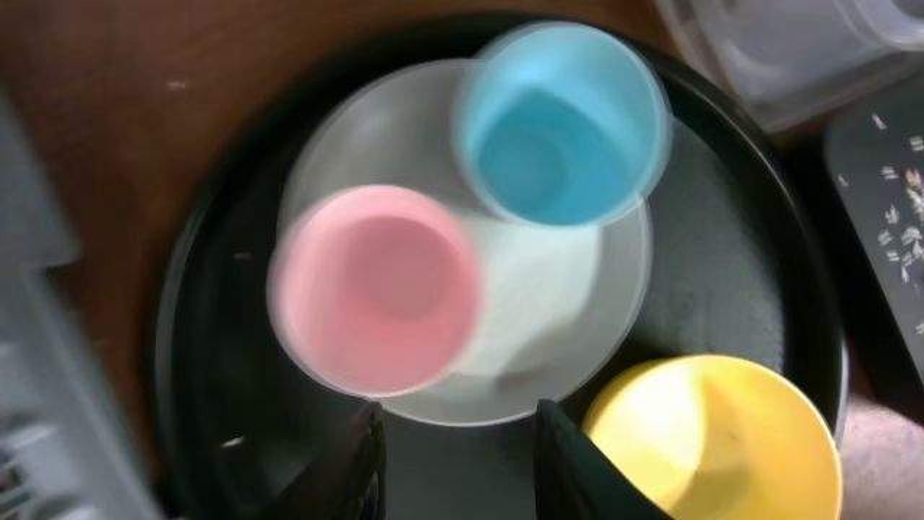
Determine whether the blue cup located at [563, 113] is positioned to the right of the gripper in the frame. Yep.
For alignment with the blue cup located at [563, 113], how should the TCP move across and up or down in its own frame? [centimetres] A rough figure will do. Right: 5 cm, then up: 4 cm.
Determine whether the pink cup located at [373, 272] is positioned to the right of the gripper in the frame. Nope.
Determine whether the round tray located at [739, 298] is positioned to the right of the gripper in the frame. Yep.
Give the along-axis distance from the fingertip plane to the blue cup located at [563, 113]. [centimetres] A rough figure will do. 16 cm.
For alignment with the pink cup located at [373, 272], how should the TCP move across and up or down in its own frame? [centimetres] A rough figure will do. Left: 5 cm, then down: 4 cm.
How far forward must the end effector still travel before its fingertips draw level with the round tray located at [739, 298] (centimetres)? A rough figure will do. 16 cm.
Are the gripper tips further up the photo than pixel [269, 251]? Nope.
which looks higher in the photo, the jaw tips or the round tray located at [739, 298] The round tray located at [739, 298].
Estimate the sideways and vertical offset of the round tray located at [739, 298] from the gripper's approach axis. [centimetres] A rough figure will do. Right: 16 cm, then down: 6 cm.
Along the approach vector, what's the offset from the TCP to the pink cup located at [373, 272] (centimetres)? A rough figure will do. 15 cm.
